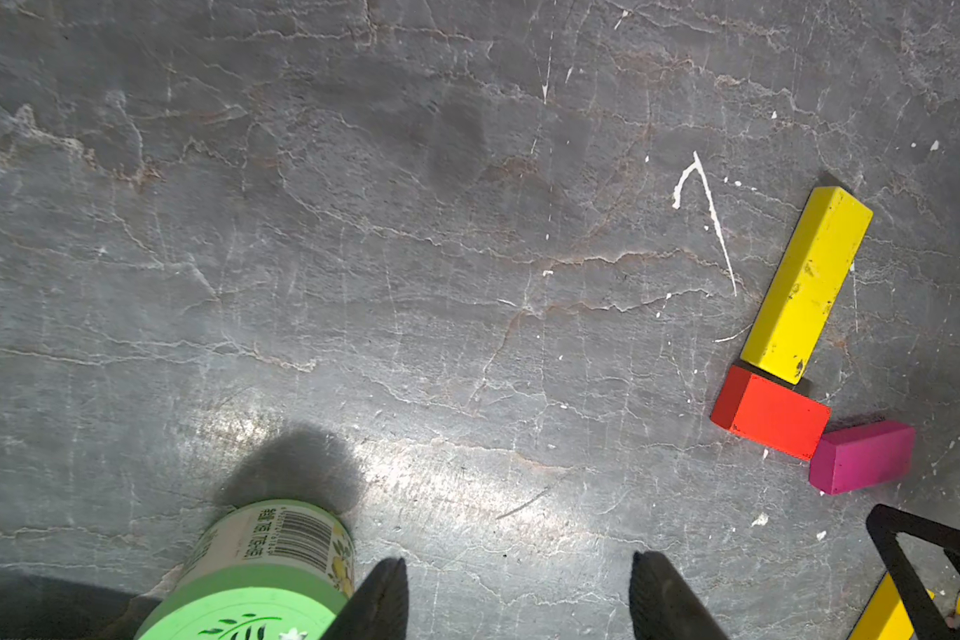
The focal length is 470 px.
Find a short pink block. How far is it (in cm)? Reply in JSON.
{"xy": [860, 458], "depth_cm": 25.9}
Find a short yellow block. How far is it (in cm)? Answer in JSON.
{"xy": [883, 630], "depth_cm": 29.8}
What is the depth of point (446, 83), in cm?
17.7
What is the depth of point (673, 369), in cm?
23.0
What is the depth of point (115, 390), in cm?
16.3
